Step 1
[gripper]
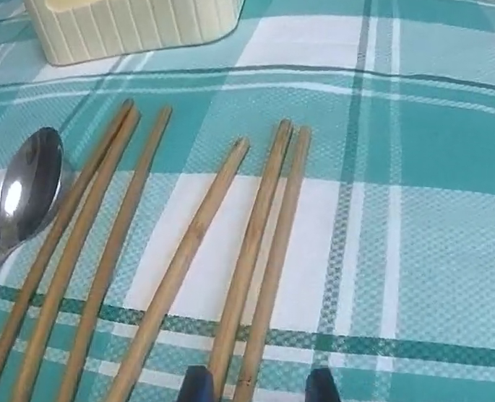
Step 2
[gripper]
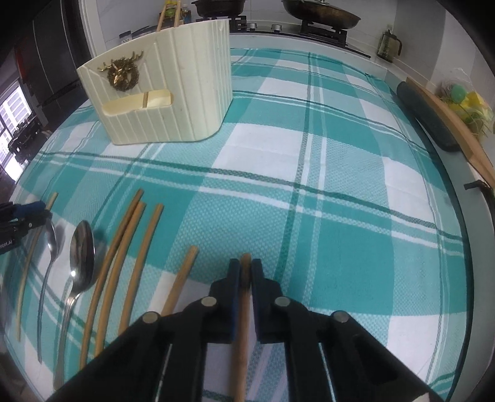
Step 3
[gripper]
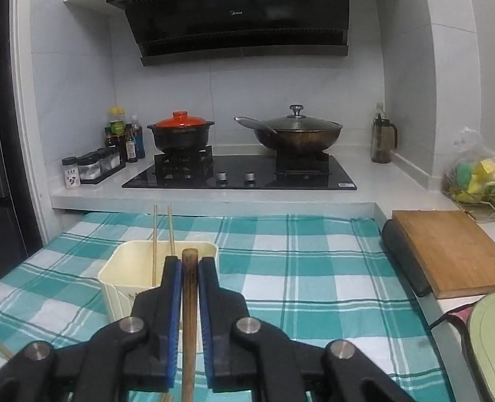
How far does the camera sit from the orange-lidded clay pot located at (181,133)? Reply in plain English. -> It's about 1.008 meters away.
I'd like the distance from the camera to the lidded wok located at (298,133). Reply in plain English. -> Approximately 0.912 meters.
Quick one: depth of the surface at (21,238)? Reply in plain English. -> 0.886 meters.
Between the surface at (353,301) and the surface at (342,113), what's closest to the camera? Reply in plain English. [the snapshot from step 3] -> The surface at (353,301) is the nearer one.
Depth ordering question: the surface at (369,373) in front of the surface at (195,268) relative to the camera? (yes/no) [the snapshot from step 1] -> Yes.
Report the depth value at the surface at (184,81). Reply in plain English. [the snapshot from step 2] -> About 0.126 meters from the camera.
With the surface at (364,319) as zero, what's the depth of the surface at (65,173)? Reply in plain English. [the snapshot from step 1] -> The gap is 0.080 meters.
